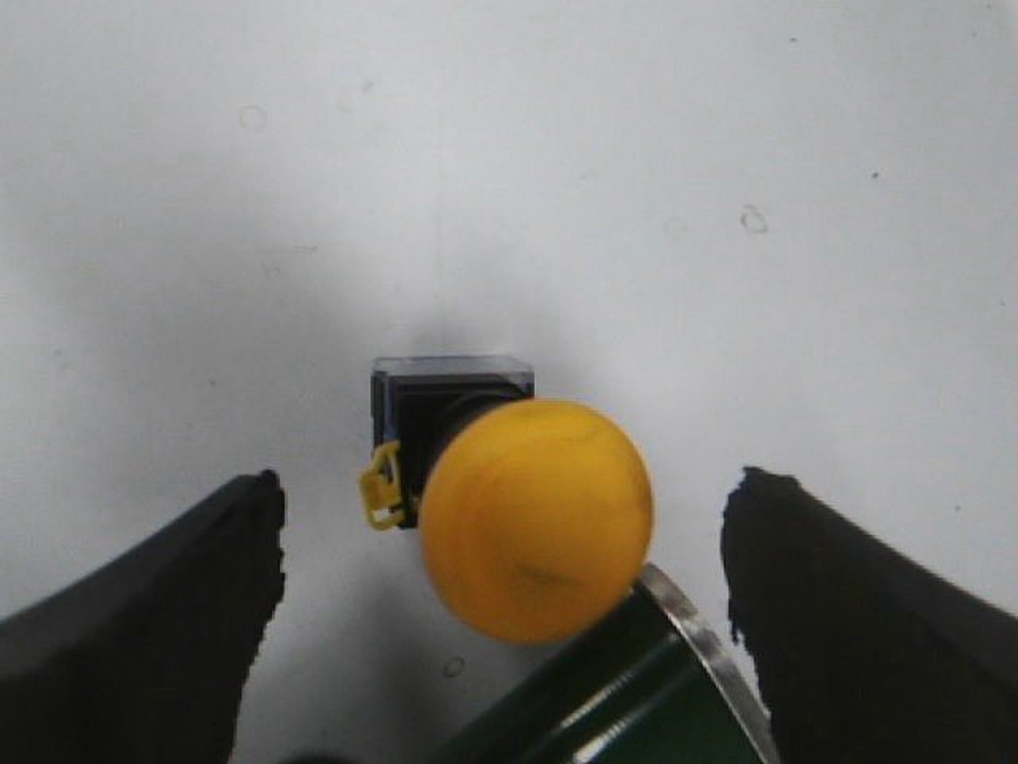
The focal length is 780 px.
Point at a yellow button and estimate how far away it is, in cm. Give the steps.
Location: (535, 505)
Opposite edges: (536, 400), (536, 640)
Span in the image = 640 − 400 = 240 px
Actual span ≈ 3.8 cm
Depth = focal length × actual span ÷ span in the image = 780 × 3.8 ÷ 240 = 12.3 cm
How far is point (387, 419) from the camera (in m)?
0.160
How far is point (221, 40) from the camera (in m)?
0.165
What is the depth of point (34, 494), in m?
0.165
